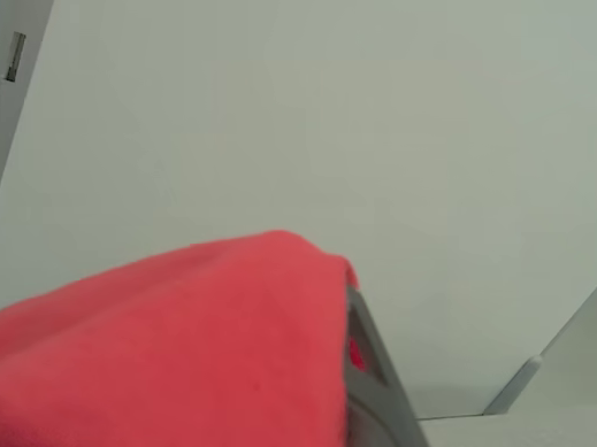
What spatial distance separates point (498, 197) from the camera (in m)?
0.728

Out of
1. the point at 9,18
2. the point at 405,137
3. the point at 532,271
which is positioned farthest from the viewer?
the point at 532,271

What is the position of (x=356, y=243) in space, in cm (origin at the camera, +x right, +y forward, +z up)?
(6.6, 66.1, -2.3)

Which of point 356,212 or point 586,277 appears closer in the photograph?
point 356,212

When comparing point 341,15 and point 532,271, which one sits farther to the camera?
point 532,271

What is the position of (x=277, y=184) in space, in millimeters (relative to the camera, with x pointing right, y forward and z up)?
(-20, 576, 38)

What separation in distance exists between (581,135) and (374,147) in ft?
1.003

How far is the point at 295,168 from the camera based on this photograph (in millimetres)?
576

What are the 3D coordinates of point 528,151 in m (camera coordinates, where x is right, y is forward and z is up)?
(0.276, 0.706, 0.086)

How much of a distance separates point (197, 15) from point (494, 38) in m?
0.303

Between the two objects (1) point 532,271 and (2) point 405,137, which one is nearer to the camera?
(2) point 405,137

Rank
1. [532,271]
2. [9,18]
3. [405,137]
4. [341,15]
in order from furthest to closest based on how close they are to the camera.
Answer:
1. [532,271]
2. [405,137]
3. [341,15]
4. [9,18]

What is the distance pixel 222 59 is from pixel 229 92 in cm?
2.8

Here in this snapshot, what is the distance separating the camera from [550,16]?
0.613m

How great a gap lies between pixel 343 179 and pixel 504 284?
365mm

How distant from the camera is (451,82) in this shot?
1.979 feet

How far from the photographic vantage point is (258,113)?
531 millimetres

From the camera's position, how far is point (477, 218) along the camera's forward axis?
73.1 centimetres

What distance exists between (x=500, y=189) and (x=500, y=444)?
1.170 ft

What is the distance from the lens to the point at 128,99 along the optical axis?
474 millimetres

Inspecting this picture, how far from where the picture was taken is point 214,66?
494 millimetres

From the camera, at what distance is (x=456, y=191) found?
2.260 ft

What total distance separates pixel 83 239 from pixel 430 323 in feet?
1.622
